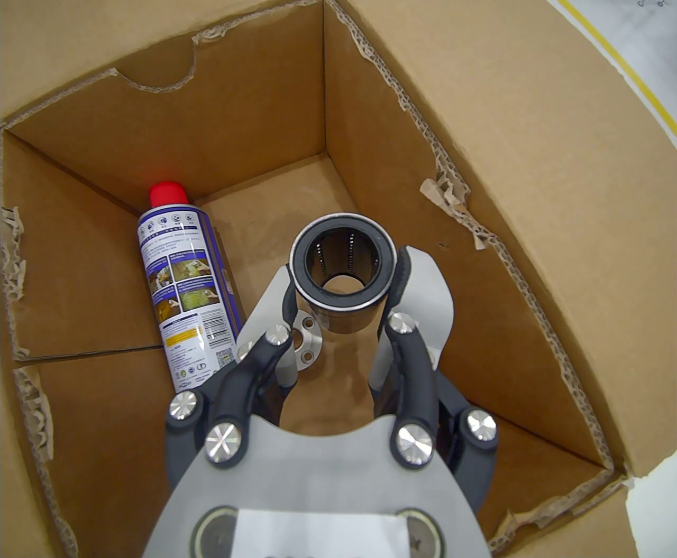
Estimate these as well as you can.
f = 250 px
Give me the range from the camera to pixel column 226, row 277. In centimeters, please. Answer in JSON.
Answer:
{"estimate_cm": 22.5}
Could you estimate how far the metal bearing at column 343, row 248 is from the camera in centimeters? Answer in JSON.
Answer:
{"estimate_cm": 13.2}
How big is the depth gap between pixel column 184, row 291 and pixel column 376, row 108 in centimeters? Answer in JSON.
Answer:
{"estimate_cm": 4.2}
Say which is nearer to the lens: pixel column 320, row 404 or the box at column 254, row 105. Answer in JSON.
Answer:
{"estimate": "box at column 254, row 105"}
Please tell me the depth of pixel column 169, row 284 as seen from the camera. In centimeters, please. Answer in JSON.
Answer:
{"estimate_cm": 19.6}
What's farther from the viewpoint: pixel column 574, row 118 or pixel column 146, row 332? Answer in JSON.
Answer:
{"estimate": "pixel column 146, row 332"}
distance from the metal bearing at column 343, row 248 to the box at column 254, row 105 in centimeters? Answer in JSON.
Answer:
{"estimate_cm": 15.9}
